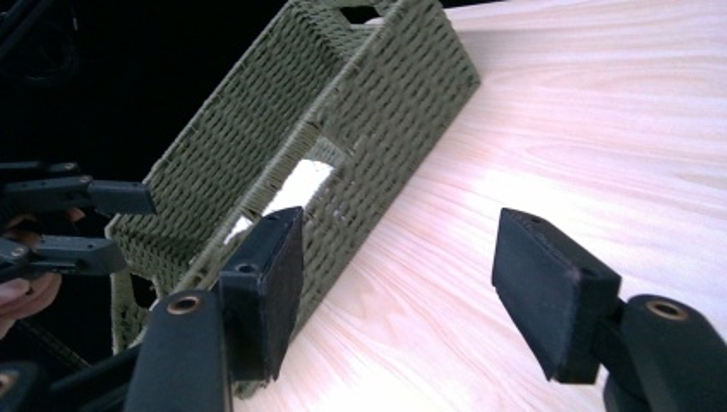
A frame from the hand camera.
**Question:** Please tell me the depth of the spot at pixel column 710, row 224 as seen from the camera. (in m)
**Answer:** 0.200

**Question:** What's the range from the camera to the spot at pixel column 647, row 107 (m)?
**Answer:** 0.250

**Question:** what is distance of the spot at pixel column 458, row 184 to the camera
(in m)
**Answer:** 0.316

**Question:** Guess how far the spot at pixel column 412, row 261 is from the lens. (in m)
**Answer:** 0.306

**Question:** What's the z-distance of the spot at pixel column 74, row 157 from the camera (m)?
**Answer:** 0.915

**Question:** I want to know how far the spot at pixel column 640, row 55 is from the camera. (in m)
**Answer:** 0.271

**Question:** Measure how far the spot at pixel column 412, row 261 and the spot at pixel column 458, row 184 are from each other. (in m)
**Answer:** 0.077

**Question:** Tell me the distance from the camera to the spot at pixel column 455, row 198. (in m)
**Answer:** 0.311

